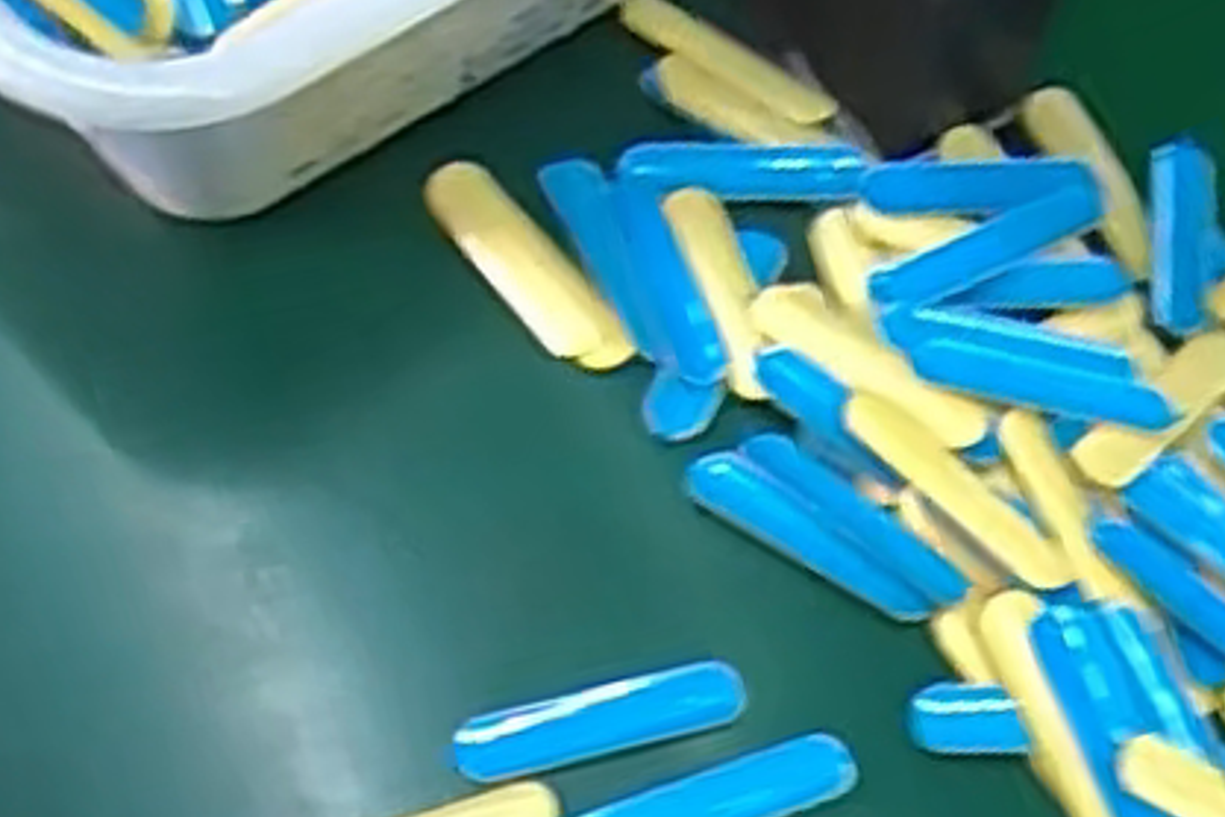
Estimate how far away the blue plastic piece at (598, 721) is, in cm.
38.3
